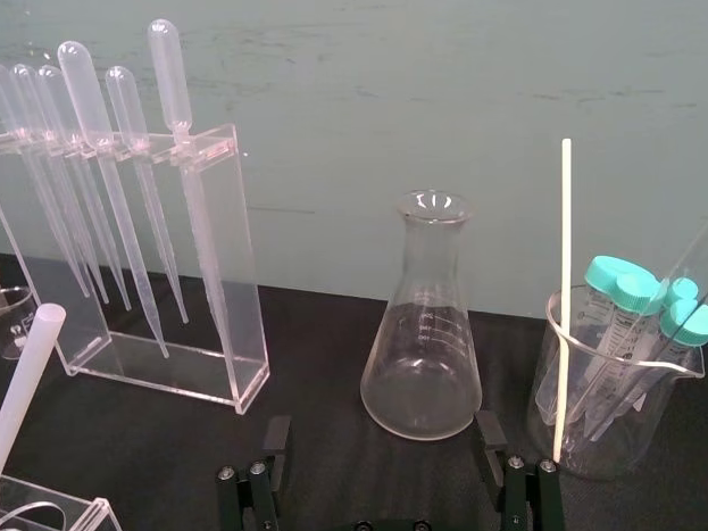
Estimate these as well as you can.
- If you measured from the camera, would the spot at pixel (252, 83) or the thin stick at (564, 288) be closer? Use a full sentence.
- Of the thin stick at (564, 288) and the spot at pixel (252, 83), the one nearer the lens is the thin stick at (564, 288).
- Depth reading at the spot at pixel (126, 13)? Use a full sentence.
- Along the camera's viewing axis, the spot at pixel (126, 13) is 630 millimetres out.
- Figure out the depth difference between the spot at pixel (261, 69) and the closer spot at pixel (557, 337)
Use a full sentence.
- The additional distance from the camera to the spot at pixel (261, 69), beyond the spot at pixel (557, 337), is 365 millimetres.
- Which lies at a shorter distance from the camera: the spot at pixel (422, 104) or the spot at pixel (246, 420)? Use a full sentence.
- Between the spot at pixel (422, 104) and the spot at pixel (246, 420), the one that comes first in depth is the spot at pixel (246, 420).
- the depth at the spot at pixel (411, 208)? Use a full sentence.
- From the lens, the spot at pixel (411, 208) is about 245 millimetres away.
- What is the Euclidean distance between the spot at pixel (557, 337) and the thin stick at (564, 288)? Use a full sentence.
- As the crow flies, the spot at pixel (557, 337) to the thin stick at (564, 288) is 31 millimetres.
